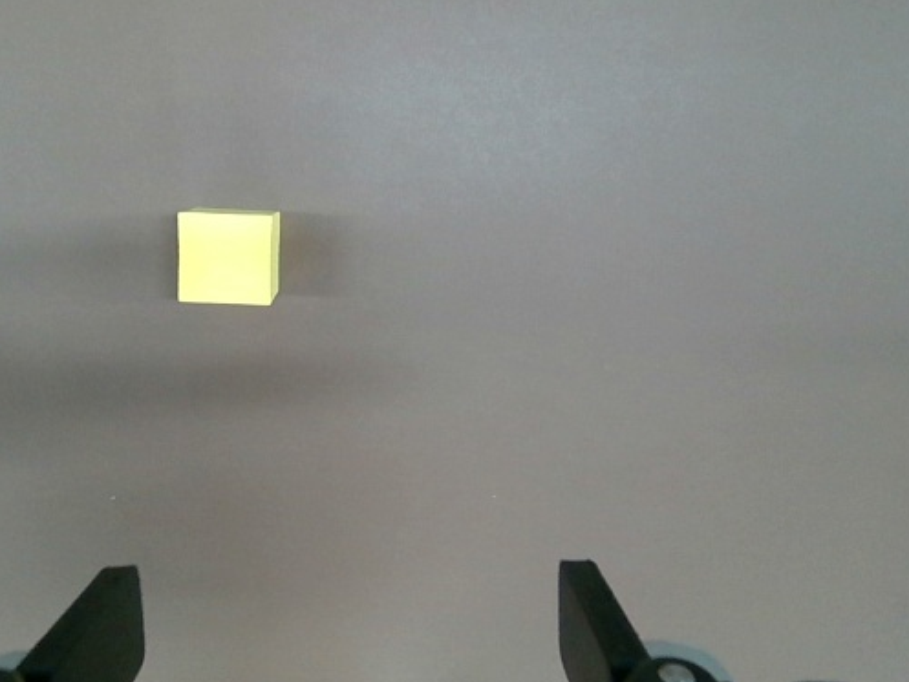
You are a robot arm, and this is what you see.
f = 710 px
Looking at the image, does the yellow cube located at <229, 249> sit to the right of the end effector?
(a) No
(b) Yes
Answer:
(a) No
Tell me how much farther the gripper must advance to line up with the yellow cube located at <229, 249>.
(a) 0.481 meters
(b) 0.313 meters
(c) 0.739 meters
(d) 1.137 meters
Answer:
(b) 0.313 meters
